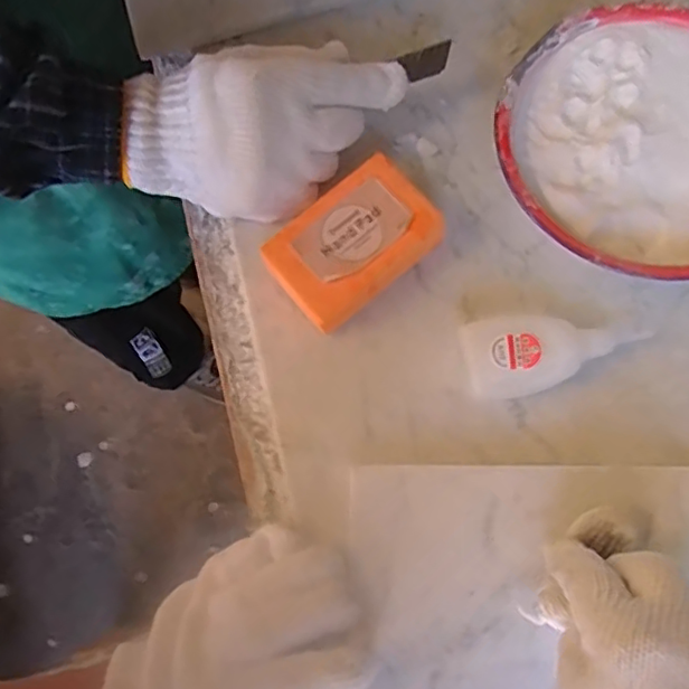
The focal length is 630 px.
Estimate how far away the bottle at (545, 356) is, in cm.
35.3
